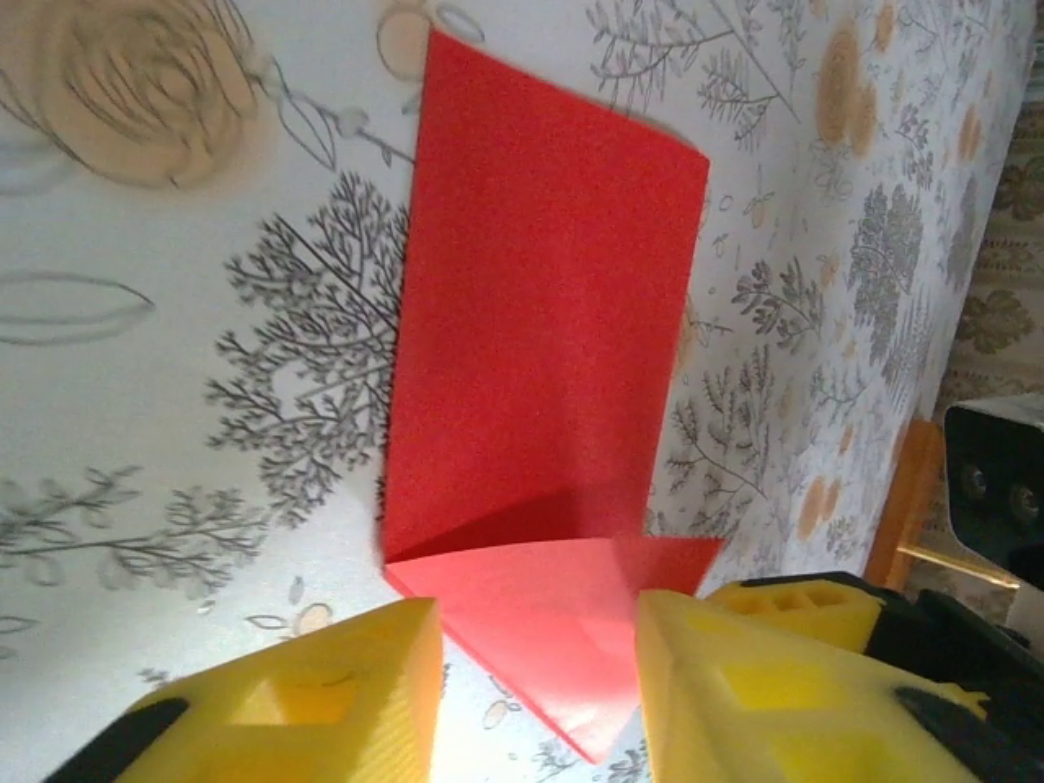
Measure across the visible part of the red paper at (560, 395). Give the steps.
Real size ≈ 16.0 cm
Opposite edges: (536, 712), (583, 100)
Size in pixels = √((583 - 536)² + (712 - 100)²) = 614 px
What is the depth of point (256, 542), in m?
0.104
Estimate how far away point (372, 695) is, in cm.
6.4
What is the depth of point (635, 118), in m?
0.155
